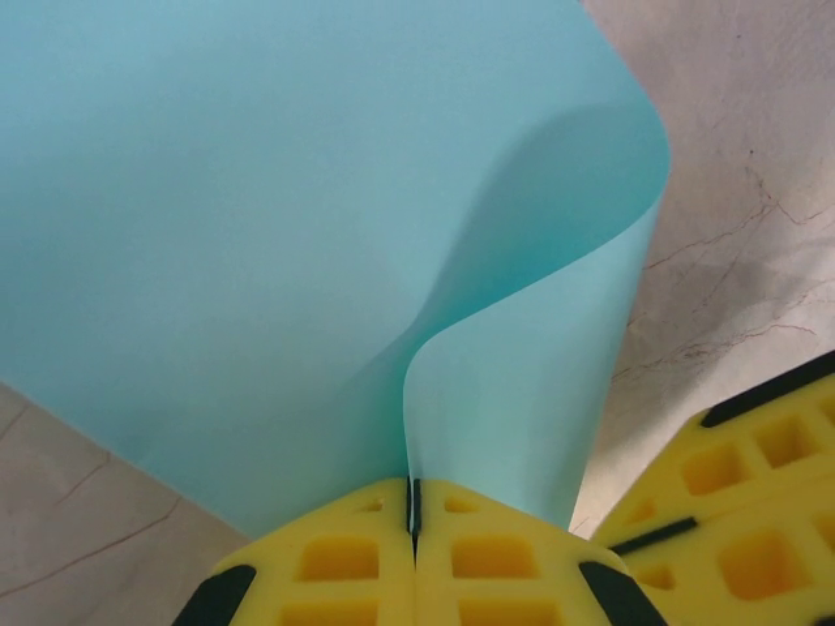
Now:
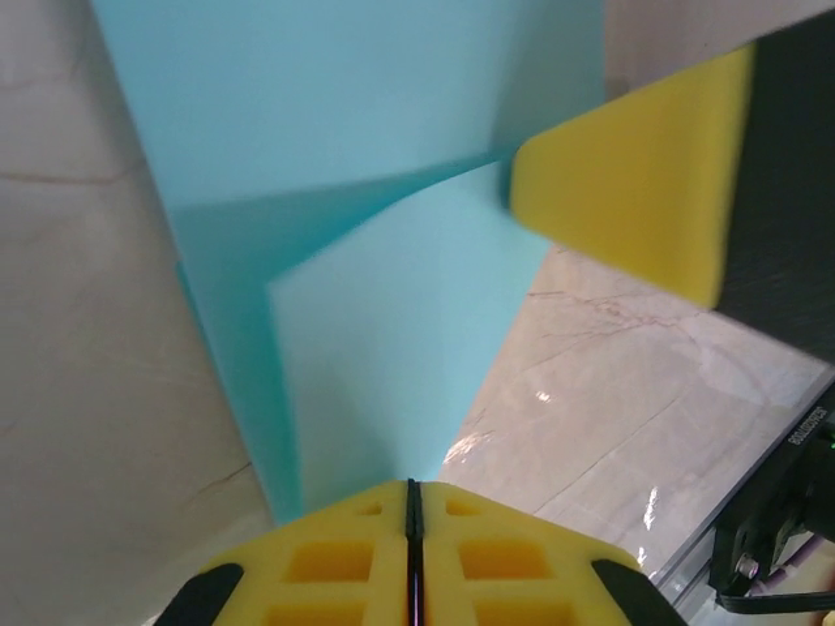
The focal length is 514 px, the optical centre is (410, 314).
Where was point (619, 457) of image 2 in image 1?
hidden
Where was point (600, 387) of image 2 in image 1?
hidden
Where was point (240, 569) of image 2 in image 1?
on the gripper
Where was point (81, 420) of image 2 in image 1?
out of view
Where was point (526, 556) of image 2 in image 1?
on the gripper
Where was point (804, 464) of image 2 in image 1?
out of view
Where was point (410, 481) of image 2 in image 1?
on the gripper
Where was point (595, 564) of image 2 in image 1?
on the gripper
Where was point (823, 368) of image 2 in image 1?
out of view
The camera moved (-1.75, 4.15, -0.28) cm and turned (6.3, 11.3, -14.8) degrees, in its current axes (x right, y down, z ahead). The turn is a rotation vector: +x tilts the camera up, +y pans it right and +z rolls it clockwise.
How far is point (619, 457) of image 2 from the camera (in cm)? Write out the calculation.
In image 1: hidden, so can't triangulate
Estimated depth ~ 17.3 cm
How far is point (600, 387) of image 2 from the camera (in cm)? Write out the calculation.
In image 1: hidden, so can't triangulate
Estimated depth ~ 15.2 cm
